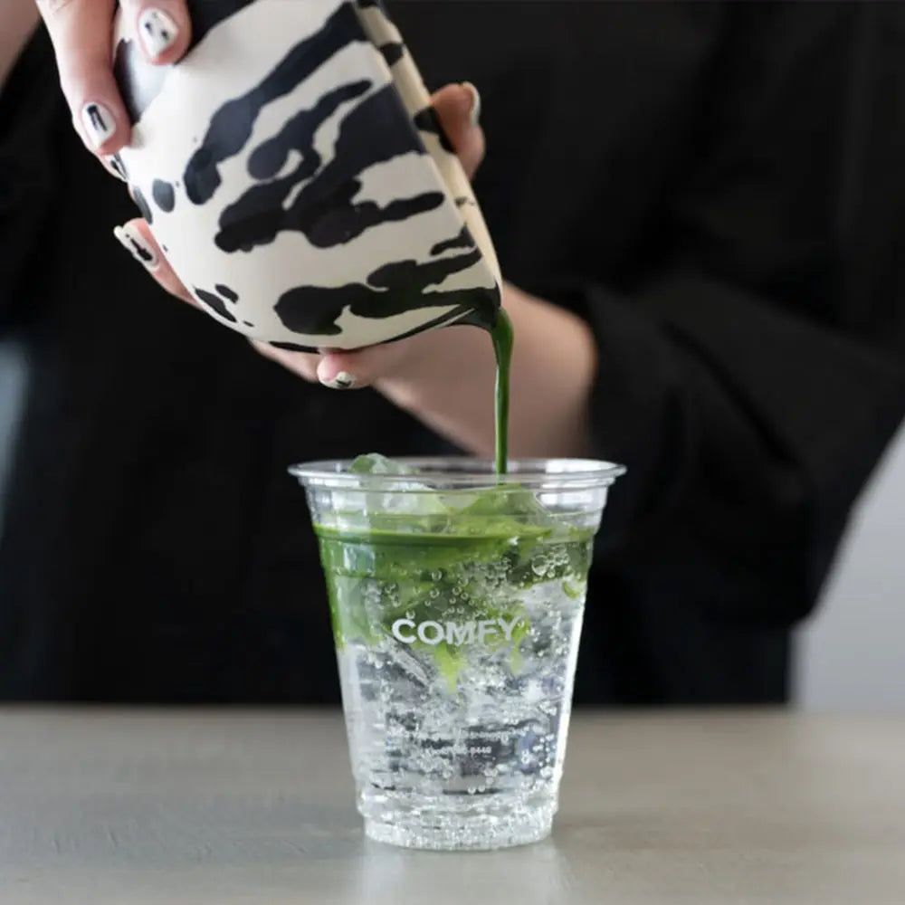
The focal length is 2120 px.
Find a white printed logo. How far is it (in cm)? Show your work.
Location: (453, 631)
Opposite edges: (393, 633), (514, 629)
Apparent span = sqrt((514 - 393)**2 + (633 - 629)**2) = 121 px
Real span ~ 3.3 cm
Distance = focal length * real span / apparent span = 2120 * 3.3 / 121 = 57.8 cm
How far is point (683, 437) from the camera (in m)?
0.789
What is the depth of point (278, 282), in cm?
54.3
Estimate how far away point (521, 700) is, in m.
0.580
